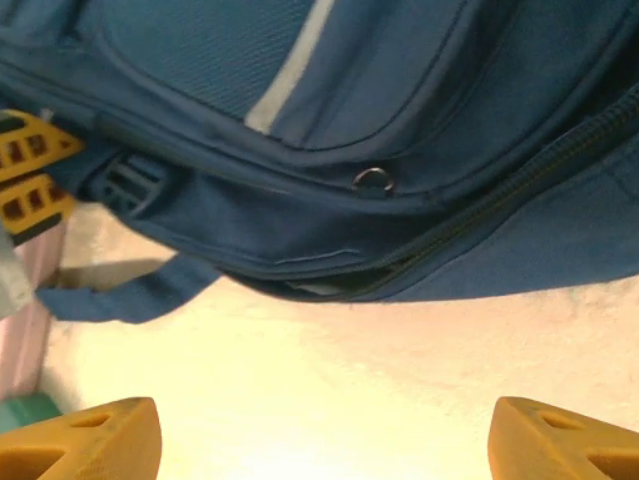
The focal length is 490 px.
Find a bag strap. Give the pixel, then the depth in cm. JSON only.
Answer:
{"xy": [125, 297], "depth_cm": 26.0}

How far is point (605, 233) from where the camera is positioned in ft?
0.444

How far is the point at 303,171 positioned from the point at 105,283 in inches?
6.76

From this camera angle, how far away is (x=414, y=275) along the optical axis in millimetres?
162

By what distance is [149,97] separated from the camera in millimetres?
196

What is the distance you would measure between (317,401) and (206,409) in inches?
2.53

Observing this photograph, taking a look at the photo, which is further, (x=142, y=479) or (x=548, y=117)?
(x=548, y=117)

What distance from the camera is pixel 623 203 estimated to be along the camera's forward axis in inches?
5.04

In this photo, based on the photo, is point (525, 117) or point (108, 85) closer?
point (525, 117)

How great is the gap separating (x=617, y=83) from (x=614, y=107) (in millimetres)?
22

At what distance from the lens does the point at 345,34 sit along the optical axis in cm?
15.1

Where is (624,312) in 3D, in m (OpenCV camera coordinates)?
(0.106, 0.025, 0.169)

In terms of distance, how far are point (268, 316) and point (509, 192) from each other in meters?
0.134

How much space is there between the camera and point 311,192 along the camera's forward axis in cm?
17.3

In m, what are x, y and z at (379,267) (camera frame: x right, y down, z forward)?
(0.020, 0.009, 0.170)

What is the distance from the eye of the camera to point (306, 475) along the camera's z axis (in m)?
0.223

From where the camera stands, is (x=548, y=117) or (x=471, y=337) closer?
(x=548, y=117)

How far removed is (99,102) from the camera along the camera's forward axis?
21.7 centimetres
